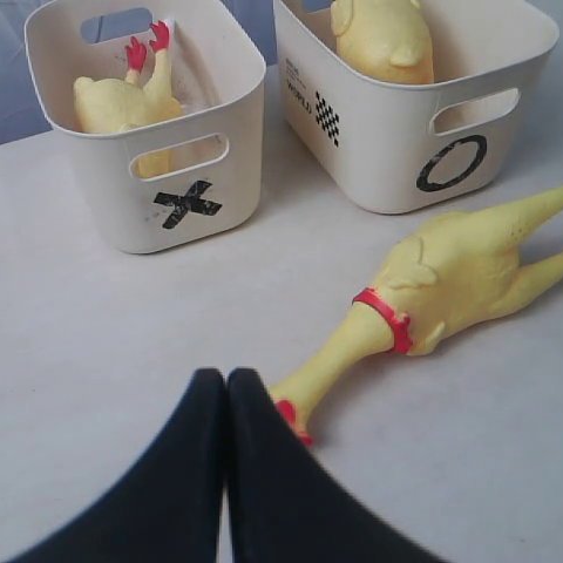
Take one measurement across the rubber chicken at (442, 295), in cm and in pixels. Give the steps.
Actual span ≈ 8.0 cm
Edge pixels: (406, 238), (464, 329)
Span in pixels = √((464 - 406)² + (329 - 238)²) = 108 px
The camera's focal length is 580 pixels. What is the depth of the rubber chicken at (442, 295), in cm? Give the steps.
Distance from the camera = focal length · actual span / span in pixels = 580 · 8.0 / 108 = 43.0 cm
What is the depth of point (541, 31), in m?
0.468
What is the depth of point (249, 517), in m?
0.070
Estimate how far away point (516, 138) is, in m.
0.590
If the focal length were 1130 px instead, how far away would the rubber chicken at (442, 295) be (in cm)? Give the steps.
Distance from the camera = focal length · actual span / span in pixels = 1130 · 8.0 / 108 = 83.7 cm
